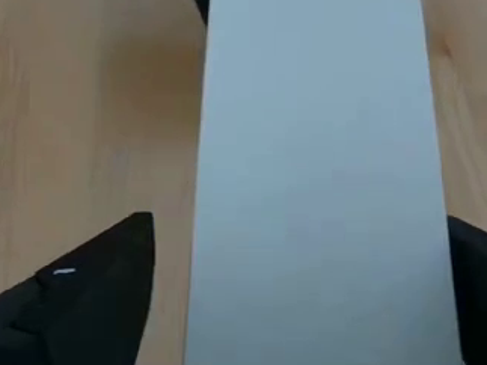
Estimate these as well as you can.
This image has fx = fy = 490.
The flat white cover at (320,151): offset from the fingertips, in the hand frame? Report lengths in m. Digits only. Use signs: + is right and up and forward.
(0.004, 0.023, -0.008)
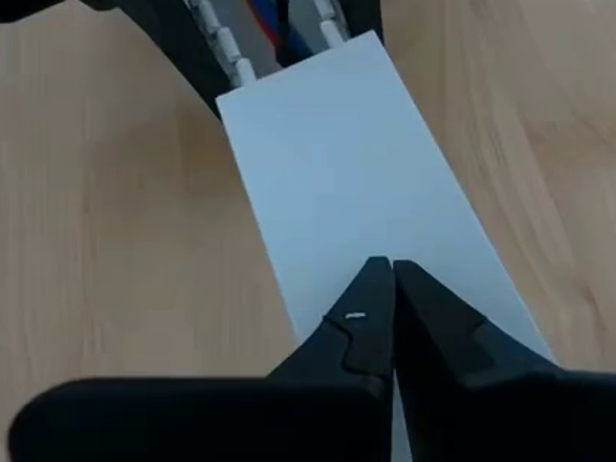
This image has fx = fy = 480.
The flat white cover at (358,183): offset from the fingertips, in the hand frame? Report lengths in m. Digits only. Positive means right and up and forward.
(-0.007, 0.021, 0.008)
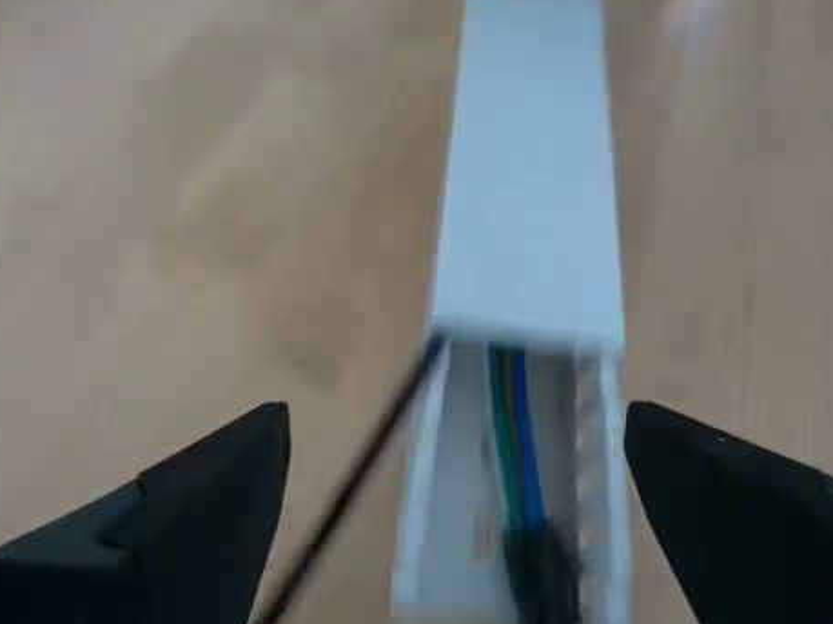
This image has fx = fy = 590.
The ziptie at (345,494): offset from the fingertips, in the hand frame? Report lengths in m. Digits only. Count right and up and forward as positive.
(-0.030, -0.050, 0.049)
